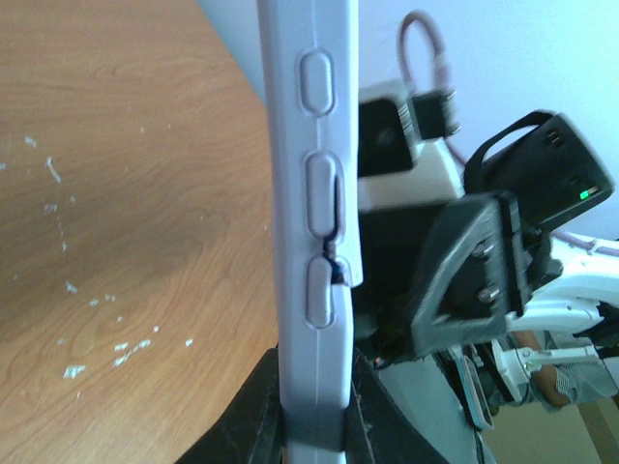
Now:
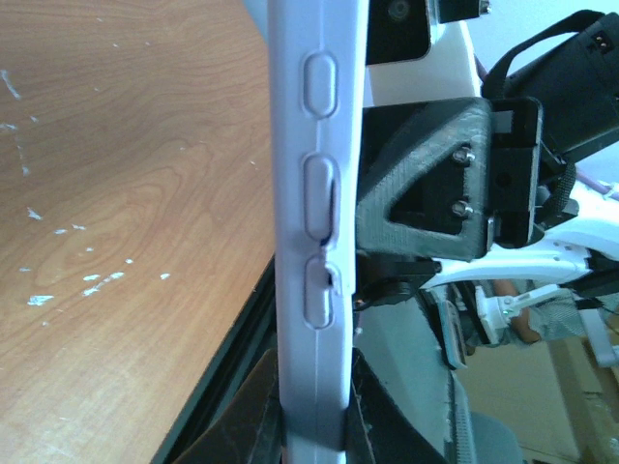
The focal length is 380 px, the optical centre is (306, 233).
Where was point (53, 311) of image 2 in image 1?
[86, 382]
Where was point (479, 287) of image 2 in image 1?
[495, 341]
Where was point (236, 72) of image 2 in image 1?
[247, 146]
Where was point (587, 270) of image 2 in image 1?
[600, 317]
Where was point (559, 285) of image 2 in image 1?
[576, 336]
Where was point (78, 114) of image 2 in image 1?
[110, 192]
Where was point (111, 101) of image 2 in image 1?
[139, 178]
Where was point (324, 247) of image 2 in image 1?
moved
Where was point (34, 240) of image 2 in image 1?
[70, 312]
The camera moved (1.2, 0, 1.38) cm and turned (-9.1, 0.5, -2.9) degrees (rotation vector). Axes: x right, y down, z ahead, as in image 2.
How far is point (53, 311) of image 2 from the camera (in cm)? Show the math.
In image 1: (86, 382)
Lens distortion: small
Without the rotation = (86, 382) rotated by (9.1, -0.5, 2.9) degrees = (86, 306)
Disparity in x = 86 - 53 = 33 px
Pixels from centre = 86 - 306 = -220 px
Depth = (focal length * move right - pixels from centre * move ahead) / disparity = (380 * 1.2 - (-220) * 1.38) / 33 = (456 - (-303.6)) / 33 = 759.6 / 33 = 23.0 cm
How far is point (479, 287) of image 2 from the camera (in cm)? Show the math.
In image 1: (495, 341)
Lens distortion: small
Without the rotation = (495, 341) rotated by (9.1, -0.5, 2.9) degrees = (481, 287)
Disparity in x = 481 - 479 = 2 px, too small to triangulate
Depth ≈ 139.9 cm
